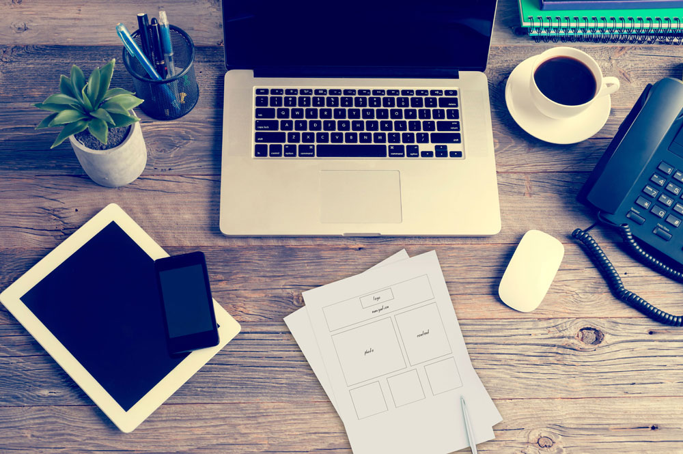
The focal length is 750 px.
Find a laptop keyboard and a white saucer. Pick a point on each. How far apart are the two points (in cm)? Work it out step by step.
Laptop keyboard: pixel (358, 124), depth ≈ 98.5 cm
White saucer: pixel (548, 123), depth ≈ 100.5 cm
Offset across the image ≈ 25.3 cm
Depth offset = 100.5 − 98.5 = 2.0 cm
Total distance = √(offset across the image² + depth offset²) = √(25.3² + 2.0²) = 25.4 cm
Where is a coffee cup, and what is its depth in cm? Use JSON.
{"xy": [567, 82], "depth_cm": 97.7}
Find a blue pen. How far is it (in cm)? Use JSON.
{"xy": [142, 59], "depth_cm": 90.3}
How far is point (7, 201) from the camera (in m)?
0.967
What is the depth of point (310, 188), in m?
0.961
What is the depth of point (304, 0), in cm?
94.8
